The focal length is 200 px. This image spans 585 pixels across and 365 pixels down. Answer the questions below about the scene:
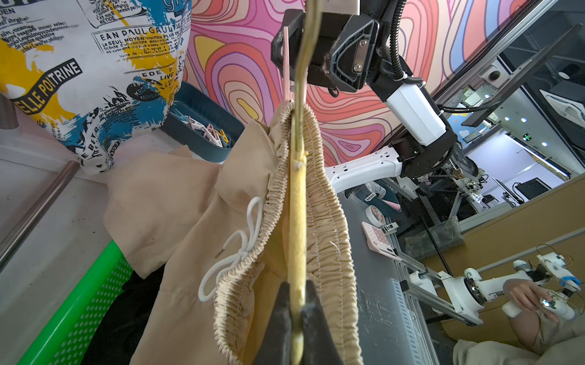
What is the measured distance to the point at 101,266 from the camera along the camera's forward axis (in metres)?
0.232

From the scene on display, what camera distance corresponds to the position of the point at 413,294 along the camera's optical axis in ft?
2.252

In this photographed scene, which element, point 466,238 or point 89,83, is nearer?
point 89,83

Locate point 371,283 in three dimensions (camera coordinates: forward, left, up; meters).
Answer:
(0.614, -0.233, -0.292)

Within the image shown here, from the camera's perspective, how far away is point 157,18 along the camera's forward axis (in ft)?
0.971

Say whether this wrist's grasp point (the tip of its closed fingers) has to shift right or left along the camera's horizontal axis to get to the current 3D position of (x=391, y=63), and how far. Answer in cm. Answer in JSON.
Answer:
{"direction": "right", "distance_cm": 15.1}

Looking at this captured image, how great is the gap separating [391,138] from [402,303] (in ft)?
1.694

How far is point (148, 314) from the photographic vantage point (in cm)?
26.7

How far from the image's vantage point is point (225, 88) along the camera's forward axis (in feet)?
2.307

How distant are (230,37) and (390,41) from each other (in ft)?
1.644

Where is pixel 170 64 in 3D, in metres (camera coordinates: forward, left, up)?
(0.342, 0.207, 0.181)

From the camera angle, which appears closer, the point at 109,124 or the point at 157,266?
the point at 157,266

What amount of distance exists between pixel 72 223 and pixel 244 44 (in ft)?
1.889

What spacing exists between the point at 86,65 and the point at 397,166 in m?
0.584

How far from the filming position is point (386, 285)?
25.52 inches

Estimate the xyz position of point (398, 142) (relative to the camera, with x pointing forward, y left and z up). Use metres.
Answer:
(0.508, -0.261, 0.087)

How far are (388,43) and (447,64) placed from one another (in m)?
0.443

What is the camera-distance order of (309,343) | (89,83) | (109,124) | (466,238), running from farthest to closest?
(466,238) > (109,124) > (89,83) > (309,343)

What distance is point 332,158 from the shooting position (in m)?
0.831

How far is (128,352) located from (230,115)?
0.527m

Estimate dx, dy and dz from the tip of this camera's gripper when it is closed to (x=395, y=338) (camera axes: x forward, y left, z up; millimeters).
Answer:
(444, -268, -342)

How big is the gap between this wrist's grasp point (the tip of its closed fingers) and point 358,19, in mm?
235

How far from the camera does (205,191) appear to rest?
32.3 cm

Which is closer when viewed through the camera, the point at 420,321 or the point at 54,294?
the point at 54,294

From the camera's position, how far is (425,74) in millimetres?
633

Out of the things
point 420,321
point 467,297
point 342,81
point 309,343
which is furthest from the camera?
point 467,297

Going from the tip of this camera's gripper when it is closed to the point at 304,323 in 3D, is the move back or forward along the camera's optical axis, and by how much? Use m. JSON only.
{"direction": "back", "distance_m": 0.027}
